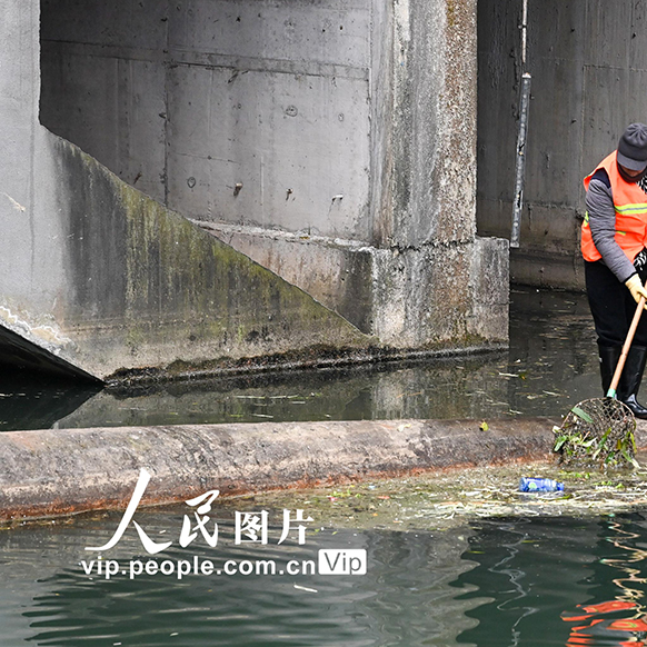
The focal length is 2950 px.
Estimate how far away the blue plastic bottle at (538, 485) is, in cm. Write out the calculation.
Endpoints: (519, 484), (564, 486)
Physical size ~ 22.4 cm
Apparent size = sqrt((564 - 519)**2 + (486 - 484)**2) = 45 px
Distance = focal length * physical size / apparent size = 2950 * 22.4 / 45 = 1468.4 cm
